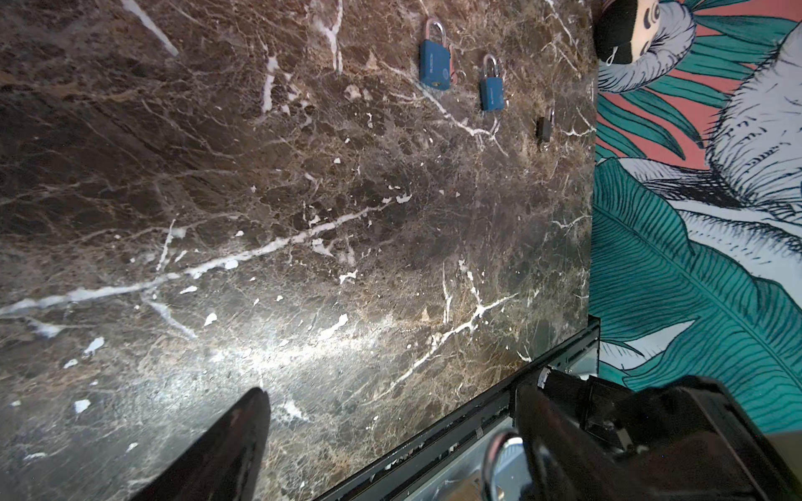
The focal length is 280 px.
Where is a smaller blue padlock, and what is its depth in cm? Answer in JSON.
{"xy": [491, 86], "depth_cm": 34.9}
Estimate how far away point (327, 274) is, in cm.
24.1
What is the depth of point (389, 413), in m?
0.291
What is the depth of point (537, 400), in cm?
8.7
